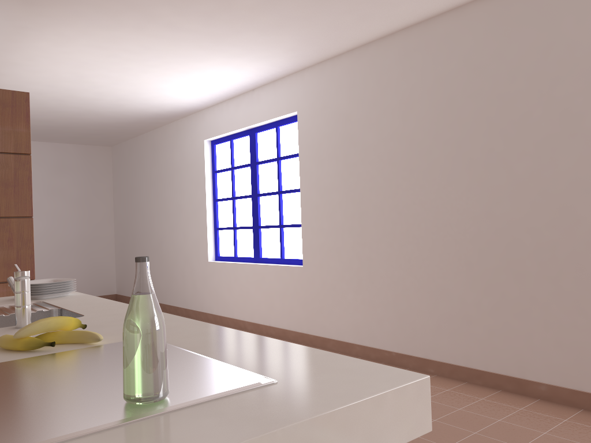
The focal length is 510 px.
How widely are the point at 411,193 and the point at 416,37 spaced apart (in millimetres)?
1120

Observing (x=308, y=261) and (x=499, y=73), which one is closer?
(x=499, y=73)

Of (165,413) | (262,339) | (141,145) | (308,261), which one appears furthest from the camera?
(141,145)

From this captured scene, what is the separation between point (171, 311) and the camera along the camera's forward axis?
677cm

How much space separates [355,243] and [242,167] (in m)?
1.95

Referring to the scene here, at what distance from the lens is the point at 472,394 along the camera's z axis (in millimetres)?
3155

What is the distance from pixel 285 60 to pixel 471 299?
2.46 meters

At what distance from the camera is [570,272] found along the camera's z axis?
2897 millimetres

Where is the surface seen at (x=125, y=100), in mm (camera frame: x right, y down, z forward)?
(-1820, -1295, 5480)

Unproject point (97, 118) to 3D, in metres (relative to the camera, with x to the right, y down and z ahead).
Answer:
(-2.42, -1.26, 6.27)

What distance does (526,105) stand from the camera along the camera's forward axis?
10.1 feet

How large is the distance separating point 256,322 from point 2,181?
9.37ft

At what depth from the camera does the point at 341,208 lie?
4.30 meters

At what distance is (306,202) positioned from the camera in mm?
4637

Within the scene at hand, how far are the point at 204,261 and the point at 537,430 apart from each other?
423 centimetres

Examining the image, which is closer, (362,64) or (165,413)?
(165,413)

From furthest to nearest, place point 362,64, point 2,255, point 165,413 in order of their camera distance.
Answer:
point 362,64, point 2,255, point 165,413

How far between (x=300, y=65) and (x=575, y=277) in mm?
2804

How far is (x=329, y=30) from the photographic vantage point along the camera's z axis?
3.72 metres

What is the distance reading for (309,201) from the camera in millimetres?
4604

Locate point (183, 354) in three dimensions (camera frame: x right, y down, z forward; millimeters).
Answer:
(-245, 291, 1119)

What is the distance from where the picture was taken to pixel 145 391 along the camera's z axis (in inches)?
31.2

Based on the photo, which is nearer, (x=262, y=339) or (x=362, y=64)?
(x=262, y=339)
